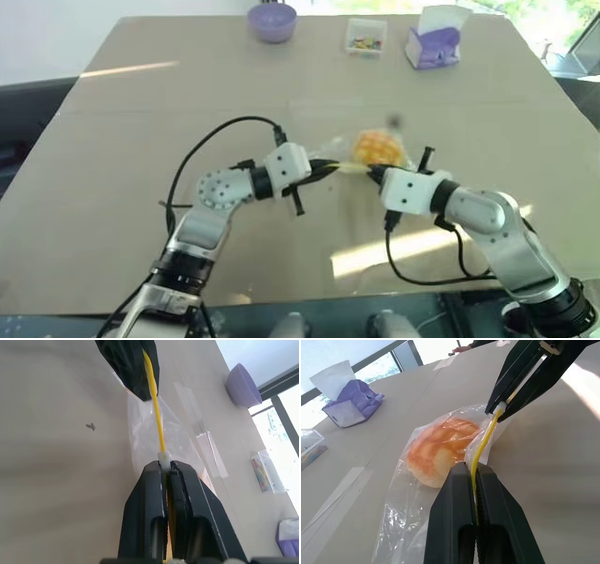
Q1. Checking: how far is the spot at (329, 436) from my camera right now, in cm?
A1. 46.0

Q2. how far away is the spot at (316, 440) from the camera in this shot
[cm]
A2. 38.8

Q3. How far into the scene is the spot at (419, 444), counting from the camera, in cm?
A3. 19.1

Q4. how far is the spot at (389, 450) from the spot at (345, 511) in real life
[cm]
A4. 10.7

